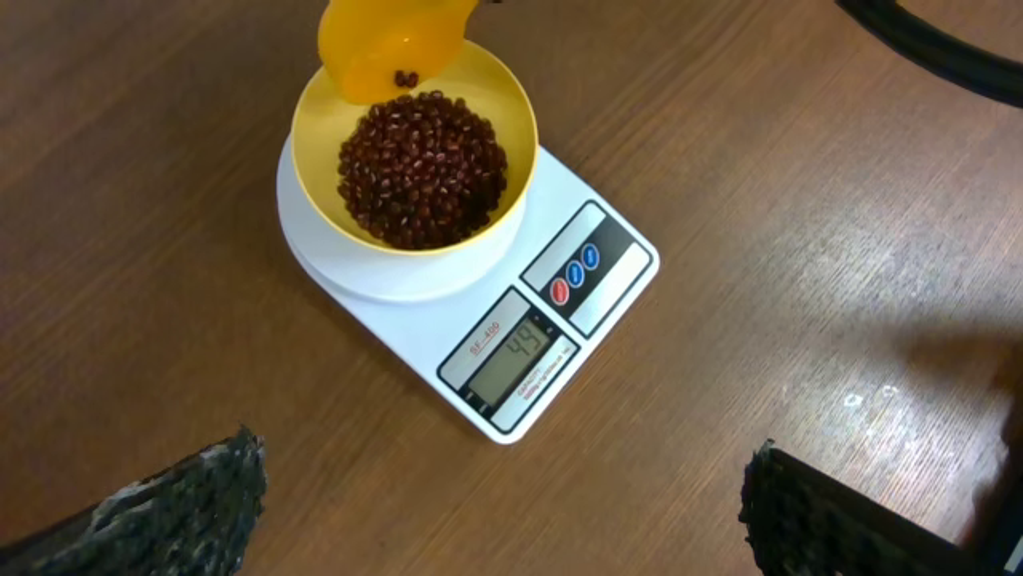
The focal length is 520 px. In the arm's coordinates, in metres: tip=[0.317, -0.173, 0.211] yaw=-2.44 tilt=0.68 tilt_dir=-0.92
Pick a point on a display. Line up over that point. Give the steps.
Display: pixel (499, 375)
Where the gripper would land: (494, 428)
Error right in the picture ≈ 0.003 m
Error up in the picture ≈ 0.029 m
Picture right, in the arm's axes = (cos(yaw), sin(yaw)) = (cos(-2.44), sin(-2.44)) = (-0.764, -0.645)
Picture up, in the arm's axes = (-sin(yaw), cos(yaw)) = (0.645, -0.764)
Move = error right · picture right + error up · picture up = 0.003 · (-0.764, -0.645) + 0.029 · (0.645, -0.764) = (0.016, -0.024) m
Goal = tip + move = (0.317, -0.173) + (0.016, -0.024) = (0.333, -0.197) m
Distance to move = √(0.016² + (-0.024)²) = 0.029 m
Lined up already (within 0.02 m)? 0.029 ≥ 0.02, so no
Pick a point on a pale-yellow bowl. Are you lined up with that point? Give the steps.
Pale-yellow bowl: pixel (477, 79)
Where the gripper would land: (494, 428)
Error right in the picture ≈ -0.013 m
Error up in the picture ≈ 0.185 m
Picture right, in the arm's axes = (cos(yaw), sin(yaw)) = (cos(-2.44), sin(-2.44)) = (-0.764, -0.645)
Picture up, in the arm's axes = (-sin(yaw), cos(yaw)) = (0.645, -0.764)
Move = error right · picture right + error up · picture up = -0.013 · (-0.764, -0.645) + 0.185 · (0.645, -0.764) = (0.129, -0.133) m
Goal = tip + move = (0.317, -0.173) + (0.129, -0.133) = (0.446, -0.306) m
Distance to move = √(0.129² + (-0.133)²) = 0.185 m
Lined up (within 0.02 m)? 0.185 ≥ 0.02, so no
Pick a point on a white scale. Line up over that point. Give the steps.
White scale: pixel (496, 312)
Where the gripper would land: (494, 428)
Error right in the picture ≈ 0.000 m
Error up in the picture ≈ 0.065 m
Picture right, in the arm's axes = (cos(yaw), sin(yaw)) = (cos(-2.44), sin(-2.44)) = (-0.764, -0.645)
Picture up, in the arm's axes = (-sin(yaw), cos(yaw)) = (0.645, -0.764)
Move = error right · picture right + error up · picture up = 0.000 · (-0.764, -0.645) + 0.065 · (0.645, -0.764) = (0.042, -0.050) m
Goal = tip + move = (0.317, -0.173) + (0.042, -0.050) = (0.359, -0.223) m
Distance to move = √(0.042² + (-0.050)²) = 0.065 m
Lined up already (within 0.02 m)? 0.065 ≥ 0.02, so no
